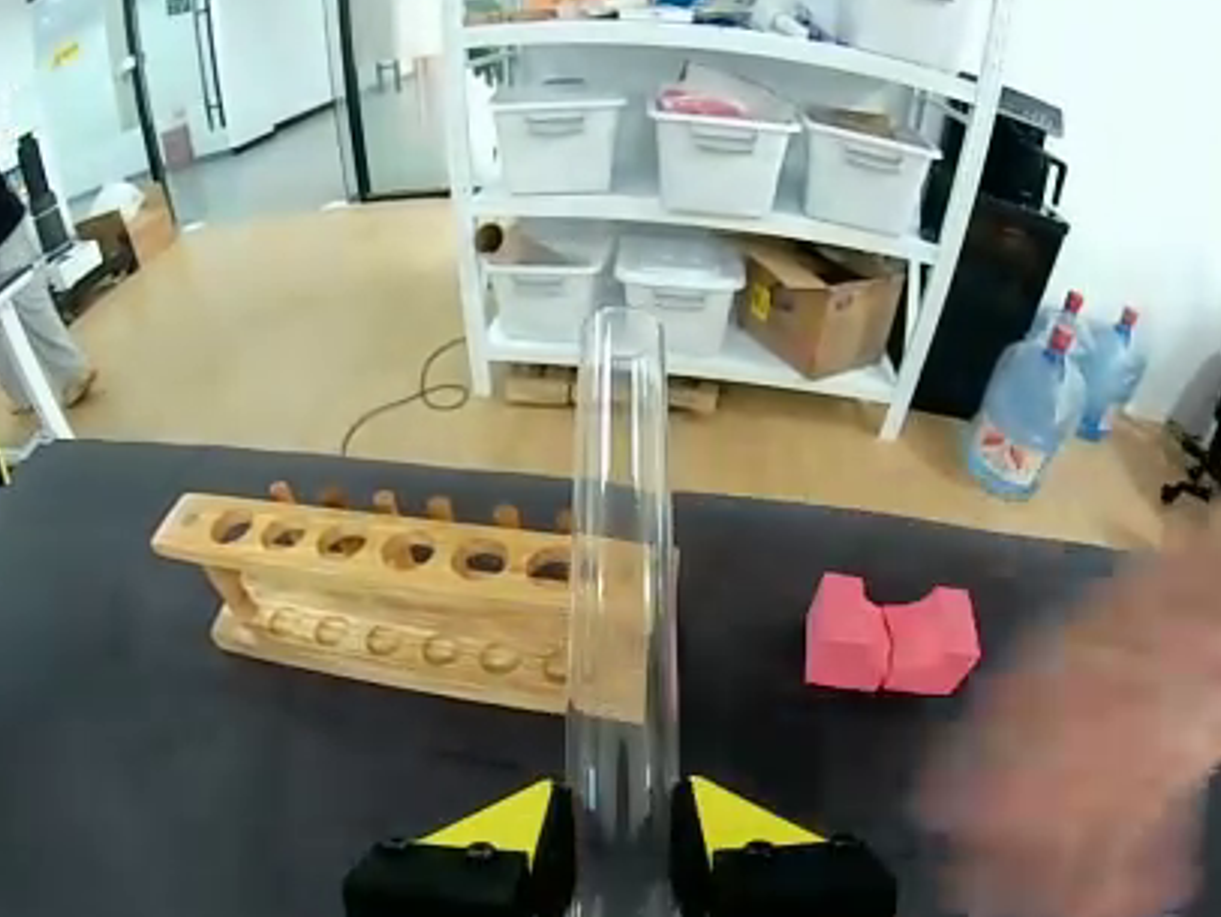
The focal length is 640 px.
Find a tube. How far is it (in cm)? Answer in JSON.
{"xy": [624, 674], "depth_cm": 11.0}
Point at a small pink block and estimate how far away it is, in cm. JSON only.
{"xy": [843, 623], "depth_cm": 28.5}
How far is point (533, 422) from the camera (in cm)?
164.8
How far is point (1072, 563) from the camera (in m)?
0.371
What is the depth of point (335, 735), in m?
0.271
